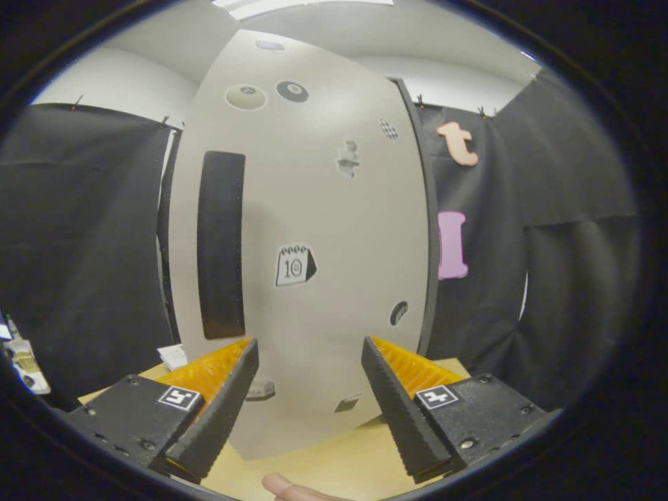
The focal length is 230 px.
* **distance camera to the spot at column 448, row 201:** 33.1 in.
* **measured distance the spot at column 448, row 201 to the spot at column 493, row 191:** 10.7 in.
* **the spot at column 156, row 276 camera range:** 33.5 in.
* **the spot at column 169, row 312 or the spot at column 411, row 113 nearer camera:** The spot at column 411, row 113.
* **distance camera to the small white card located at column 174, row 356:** 19.9 in.
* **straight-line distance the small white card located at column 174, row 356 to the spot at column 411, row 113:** 37.5 in.
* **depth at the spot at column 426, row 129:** 33.2 in.
